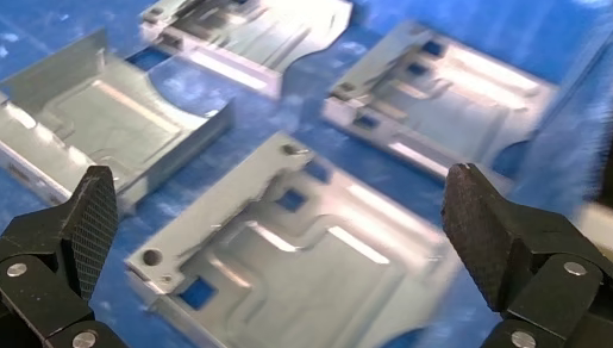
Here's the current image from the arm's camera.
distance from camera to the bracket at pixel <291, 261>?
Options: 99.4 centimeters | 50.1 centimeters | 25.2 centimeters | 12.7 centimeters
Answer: 25.2 centimeters
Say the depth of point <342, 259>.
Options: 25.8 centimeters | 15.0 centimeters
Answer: 25.8 centimeters
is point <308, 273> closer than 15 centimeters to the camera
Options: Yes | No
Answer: No
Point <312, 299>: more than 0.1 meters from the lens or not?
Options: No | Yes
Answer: Yes
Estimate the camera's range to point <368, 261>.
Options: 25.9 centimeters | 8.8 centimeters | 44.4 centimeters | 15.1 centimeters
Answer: 25.9 centimeters
